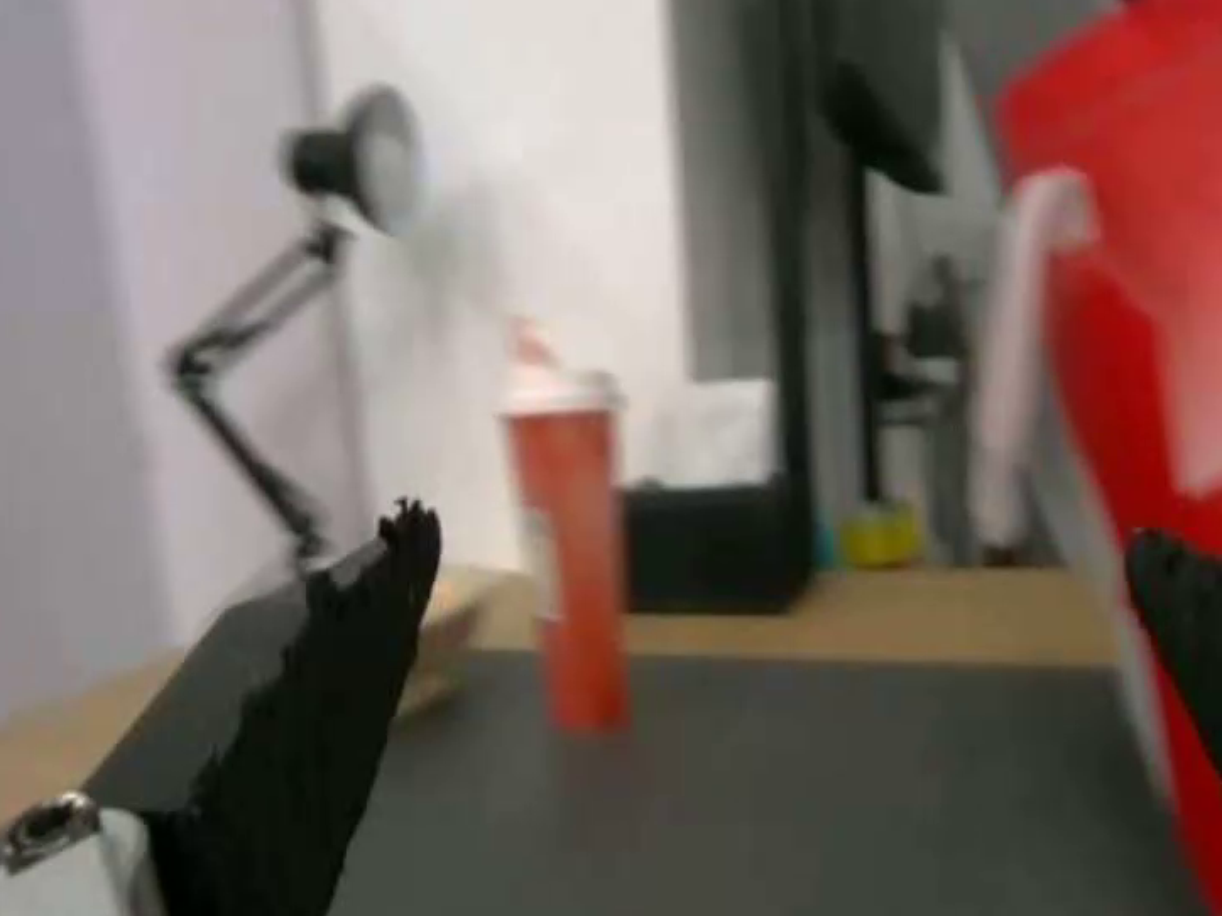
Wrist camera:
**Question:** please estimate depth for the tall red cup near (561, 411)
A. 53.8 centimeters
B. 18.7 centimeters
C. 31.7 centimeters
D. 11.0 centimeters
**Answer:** A

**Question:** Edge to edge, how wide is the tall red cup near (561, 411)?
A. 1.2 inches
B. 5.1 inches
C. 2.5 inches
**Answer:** C

